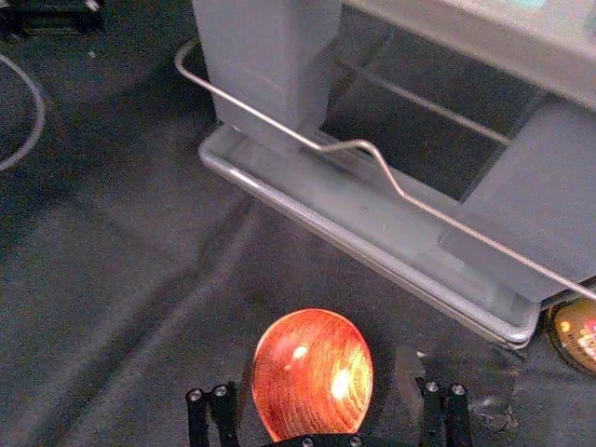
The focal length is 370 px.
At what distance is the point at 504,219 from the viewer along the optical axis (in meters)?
0.15

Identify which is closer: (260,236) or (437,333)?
(437,333)

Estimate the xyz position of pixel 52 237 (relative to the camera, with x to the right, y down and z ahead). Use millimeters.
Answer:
(-154, 9, 229)

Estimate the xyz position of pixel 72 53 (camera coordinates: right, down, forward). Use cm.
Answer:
(-19.1, -14.5, 30.8)

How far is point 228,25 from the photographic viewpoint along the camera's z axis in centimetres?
16.1

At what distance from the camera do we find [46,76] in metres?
0.29

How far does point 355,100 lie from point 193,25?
0.548 feet

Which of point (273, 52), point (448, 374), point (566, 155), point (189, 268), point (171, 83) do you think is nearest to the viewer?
point (566, 155)

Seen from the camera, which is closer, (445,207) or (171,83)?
(445,207)

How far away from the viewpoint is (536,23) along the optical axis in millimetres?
88

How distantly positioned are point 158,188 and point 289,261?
0.10 meters

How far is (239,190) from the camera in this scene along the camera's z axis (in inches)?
9.99

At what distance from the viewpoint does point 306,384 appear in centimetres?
17.9

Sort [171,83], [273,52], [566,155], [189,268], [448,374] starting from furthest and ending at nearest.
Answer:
[171,83], [189,268], [448,374], [273,52], [566,155]

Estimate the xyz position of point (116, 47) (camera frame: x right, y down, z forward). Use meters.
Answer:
(-0.156, -0.154, 0.315)

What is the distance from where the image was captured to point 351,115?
296mm

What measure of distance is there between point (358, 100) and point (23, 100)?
0.863ft

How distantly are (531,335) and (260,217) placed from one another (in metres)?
0.17

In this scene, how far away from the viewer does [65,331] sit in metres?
0.20

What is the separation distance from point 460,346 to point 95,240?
230 mm

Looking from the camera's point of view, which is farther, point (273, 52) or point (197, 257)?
point (197, 257)

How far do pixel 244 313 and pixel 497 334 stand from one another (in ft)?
0.47

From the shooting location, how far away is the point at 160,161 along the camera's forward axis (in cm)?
26.1
